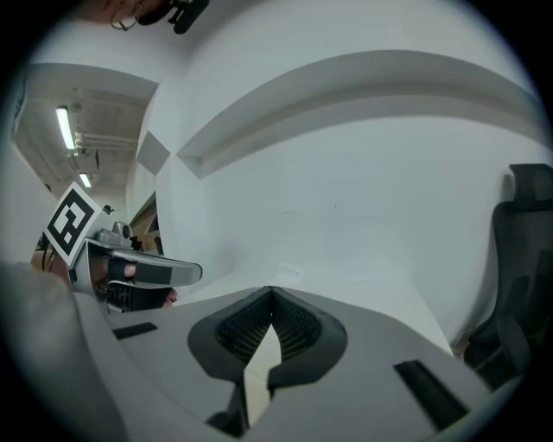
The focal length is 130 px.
**Question:** What's the distance to point (323,243) from the camera position? No need to be exact. Reply in plain English.
**Answer:** It's 456 millimetres away.

**Question:** Determine whether point (274,132) is positioned farther from the camera than point (379,243). (yes/no)
**Answer:** yes

**Question:** Point (257,223) is further than point (187,274) by how much? No need to be exact. Reply in plain English.
**Answer:** by 452 millimetres

**Question:** Guess how far point (285,258) is from the lens. No need to be exact. Reply in plain English.
**Answer:** It's roughly 534 millimetres from the lens.

**Question:** Let me check the distance from point (187,274) to point (285,258). No need to be exact. Reply in plain English.
**Answer:** That's roughly 438 millimetres.

